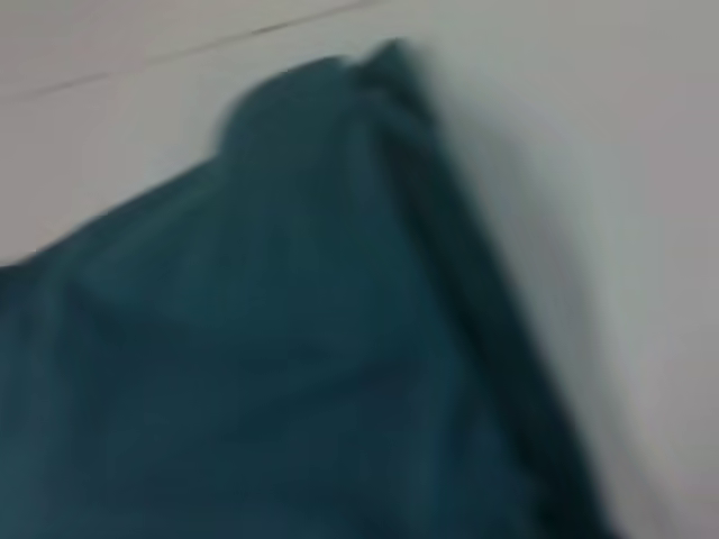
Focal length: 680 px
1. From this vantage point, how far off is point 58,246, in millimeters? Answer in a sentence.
Measured from the camera, point 58,246 is 337 millimeters away.
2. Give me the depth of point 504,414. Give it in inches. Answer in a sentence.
Along the camera's viewing axis, point 504,414 is 9.2 inches out.
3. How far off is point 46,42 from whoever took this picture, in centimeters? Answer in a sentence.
From the viewpoint of this photo, point 46,42 is 41.3 centimeters away.
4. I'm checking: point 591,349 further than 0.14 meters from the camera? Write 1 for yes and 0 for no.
1
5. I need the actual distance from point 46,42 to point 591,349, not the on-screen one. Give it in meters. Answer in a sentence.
Taking depth into account, point 46,42 and point 591,349 are 0.363 meters apart.
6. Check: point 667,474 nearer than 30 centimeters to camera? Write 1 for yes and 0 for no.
1
